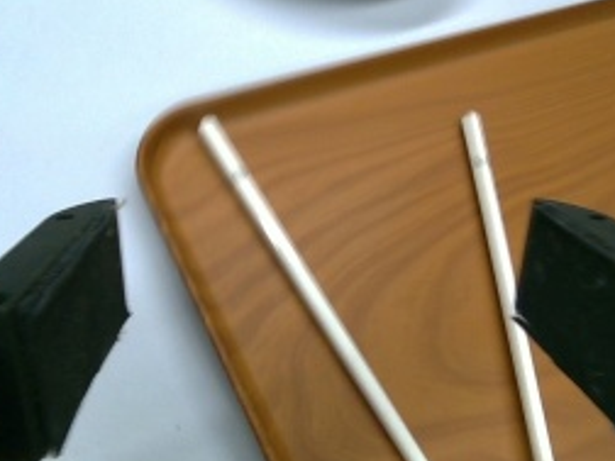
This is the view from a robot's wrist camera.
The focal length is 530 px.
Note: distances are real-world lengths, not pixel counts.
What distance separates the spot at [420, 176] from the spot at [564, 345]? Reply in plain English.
Around 0.150 m.
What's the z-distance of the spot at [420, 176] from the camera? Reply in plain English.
Its depth is about 0.233 m.
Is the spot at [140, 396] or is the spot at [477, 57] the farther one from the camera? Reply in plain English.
Farther: the spot at [477, 57]
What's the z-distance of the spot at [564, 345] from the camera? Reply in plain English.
Maybe 0.090 m.
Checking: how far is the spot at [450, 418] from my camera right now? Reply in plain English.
0.181 m, roughly.
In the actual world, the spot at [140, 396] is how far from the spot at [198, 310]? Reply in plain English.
About 0.033 m, straight-line.
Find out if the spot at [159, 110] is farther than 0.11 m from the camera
Yes.
